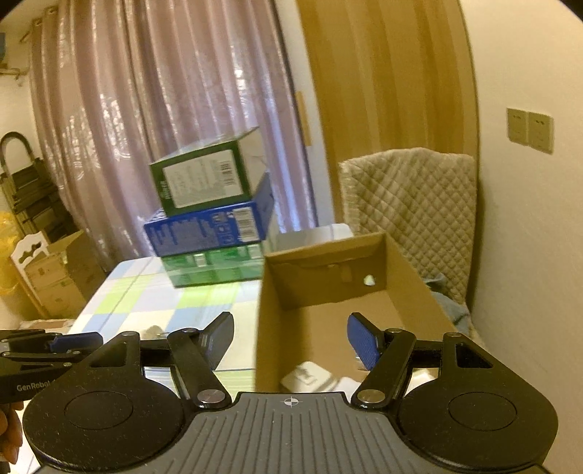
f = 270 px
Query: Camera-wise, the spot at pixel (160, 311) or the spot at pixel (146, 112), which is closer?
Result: spot at pixel (160, 311)
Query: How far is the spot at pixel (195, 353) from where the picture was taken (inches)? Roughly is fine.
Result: 3
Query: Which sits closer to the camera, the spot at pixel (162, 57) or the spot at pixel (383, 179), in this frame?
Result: spot at pixel (383, 179)
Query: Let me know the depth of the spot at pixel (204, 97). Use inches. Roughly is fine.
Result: 50
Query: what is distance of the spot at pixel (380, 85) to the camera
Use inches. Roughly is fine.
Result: 23
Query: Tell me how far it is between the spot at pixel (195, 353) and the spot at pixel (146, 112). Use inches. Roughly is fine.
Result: 64
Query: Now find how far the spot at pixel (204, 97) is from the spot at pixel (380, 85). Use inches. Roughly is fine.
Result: 42
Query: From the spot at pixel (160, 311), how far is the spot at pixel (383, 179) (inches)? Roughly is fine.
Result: 25
